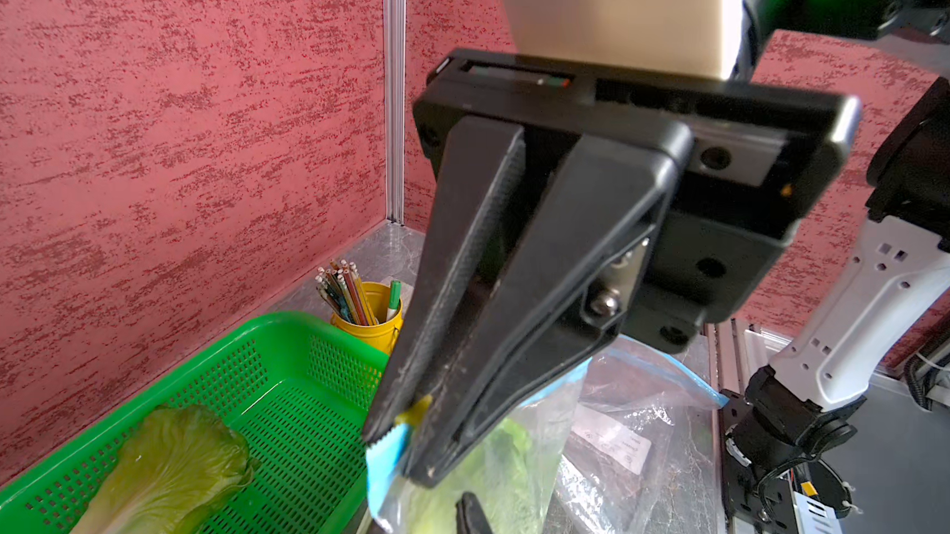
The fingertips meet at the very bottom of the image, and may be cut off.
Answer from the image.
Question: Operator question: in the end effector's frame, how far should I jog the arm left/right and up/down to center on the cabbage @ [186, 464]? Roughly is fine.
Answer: 23cm left and 20cm down.

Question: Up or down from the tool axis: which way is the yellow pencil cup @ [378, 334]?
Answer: Down.

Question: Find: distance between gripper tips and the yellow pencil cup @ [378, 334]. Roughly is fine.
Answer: Approx. 40cm.

